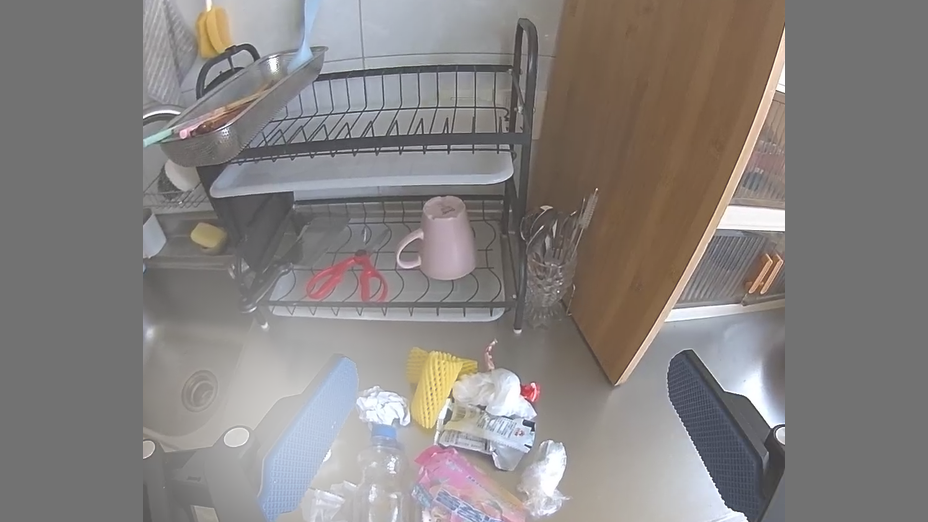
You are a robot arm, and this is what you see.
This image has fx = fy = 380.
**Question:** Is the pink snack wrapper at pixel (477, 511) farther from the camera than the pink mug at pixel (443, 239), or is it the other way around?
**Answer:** The pink mug.

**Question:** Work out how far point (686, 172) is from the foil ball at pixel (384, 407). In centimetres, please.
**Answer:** 40.8 centimetres.

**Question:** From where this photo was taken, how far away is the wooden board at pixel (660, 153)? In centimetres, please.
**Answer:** 32.8 centimetres.

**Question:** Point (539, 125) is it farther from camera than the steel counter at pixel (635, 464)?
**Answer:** Yes.

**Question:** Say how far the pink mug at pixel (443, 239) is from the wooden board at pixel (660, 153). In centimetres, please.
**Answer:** 31.1 centimetres.

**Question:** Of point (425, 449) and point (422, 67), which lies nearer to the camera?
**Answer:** Point (425, 449).

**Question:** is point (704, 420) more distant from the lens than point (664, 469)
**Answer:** No.

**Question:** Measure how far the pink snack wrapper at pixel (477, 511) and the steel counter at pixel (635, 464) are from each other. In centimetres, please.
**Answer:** 20.3 centimetres.

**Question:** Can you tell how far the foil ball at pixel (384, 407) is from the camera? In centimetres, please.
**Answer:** 42.0 centimetres.

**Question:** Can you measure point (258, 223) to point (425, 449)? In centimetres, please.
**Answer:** 41.4 centimetres.

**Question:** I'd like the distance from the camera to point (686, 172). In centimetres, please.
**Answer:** 30.0 centimetres.

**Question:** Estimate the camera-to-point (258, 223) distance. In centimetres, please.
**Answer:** 54.0 centimetres.

